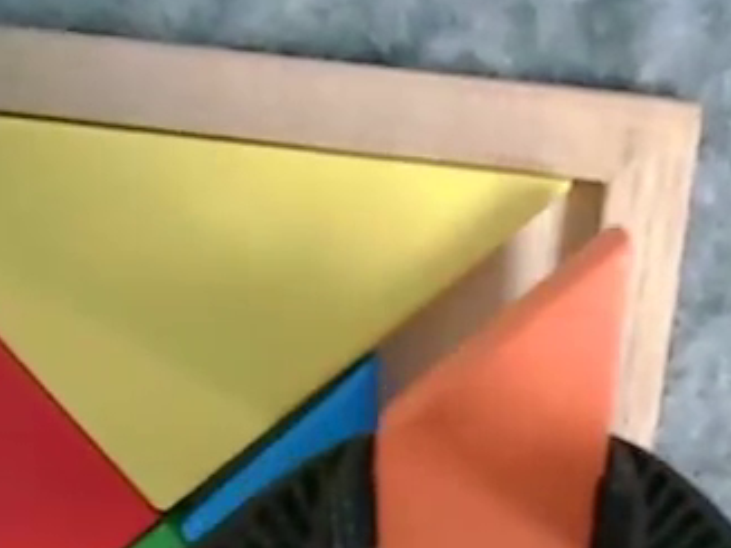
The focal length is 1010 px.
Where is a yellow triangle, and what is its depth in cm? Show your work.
Location: (182, 282)
Opposite edges: (141, 493), (182, 137)
Size in the image = √((182 - 141)² + (493 - 137)²) = 358 px
Actual size ≈ 4.7 cm
Distance from the camera = focal length · actual size / size in the image = 1010 · 4.7 / 358 = 13.3 cm
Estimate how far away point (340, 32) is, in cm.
12.5
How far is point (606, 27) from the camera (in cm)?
12.1
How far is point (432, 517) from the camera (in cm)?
11.3
